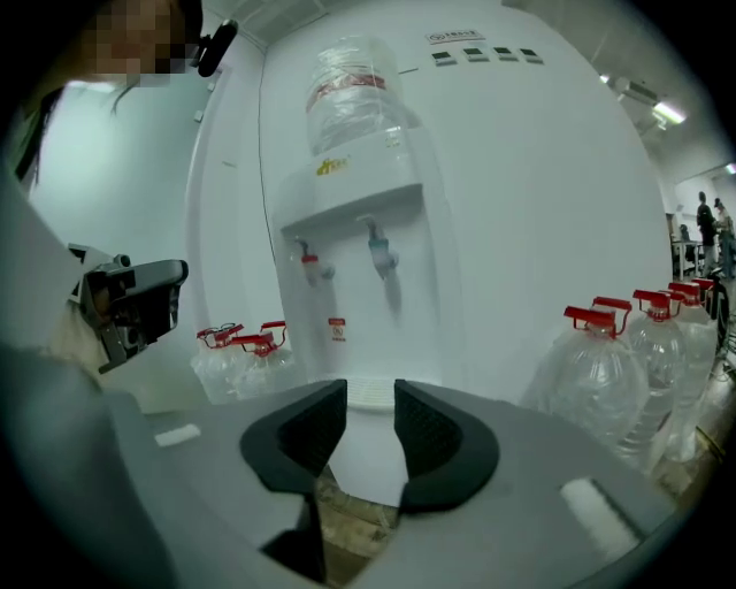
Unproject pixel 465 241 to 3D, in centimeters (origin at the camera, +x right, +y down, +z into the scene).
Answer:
(24.7, -13.3, 39.8)

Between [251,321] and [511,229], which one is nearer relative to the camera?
[511,229]

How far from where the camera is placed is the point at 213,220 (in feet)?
2.21

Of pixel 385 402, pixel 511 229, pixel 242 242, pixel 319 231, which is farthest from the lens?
pixel 242 242

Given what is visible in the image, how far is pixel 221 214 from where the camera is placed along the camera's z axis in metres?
0.71

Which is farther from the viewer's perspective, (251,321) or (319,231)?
(251,321)

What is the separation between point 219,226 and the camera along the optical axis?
70.2 cm

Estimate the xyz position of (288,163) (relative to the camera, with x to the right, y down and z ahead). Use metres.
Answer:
(-0.349, -0.570, 0.622)

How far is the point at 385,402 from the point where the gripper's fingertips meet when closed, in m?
0.19

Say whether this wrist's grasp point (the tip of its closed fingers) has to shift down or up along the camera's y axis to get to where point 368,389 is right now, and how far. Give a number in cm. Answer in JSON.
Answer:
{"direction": "down", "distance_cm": 11.3}

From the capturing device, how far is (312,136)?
1.062ft

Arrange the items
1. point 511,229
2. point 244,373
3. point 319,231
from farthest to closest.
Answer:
point 244,373
point 511,229
point 319,231

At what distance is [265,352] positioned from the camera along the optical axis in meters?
0.46

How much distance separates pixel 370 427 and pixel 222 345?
0.61 meters

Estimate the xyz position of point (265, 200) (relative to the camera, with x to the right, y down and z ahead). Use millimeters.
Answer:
(-481, -436, 691)

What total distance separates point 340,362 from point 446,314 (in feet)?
0.69

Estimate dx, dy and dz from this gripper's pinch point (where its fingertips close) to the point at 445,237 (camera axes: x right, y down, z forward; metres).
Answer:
(0.105, -0.124, 0.096)

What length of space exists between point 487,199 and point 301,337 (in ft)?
1.77

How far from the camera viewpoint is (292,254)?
11.85 inches

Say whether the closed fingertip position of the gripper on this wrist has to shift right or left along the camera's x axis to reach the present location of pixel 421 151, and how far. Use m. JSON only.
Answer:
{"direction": "right", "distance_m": 0.080}

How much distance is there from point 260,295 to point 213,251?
0.34 m

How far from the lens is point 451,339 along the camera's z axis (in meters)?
0.21

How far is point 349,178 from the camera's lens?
9.00 inches

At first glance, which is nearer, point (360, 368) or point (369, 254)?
point (369, 254)

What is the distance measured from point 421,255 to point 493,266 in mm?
283

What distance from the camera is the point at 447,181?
1.286 ft

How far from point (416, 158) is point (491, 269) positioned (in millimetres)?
334
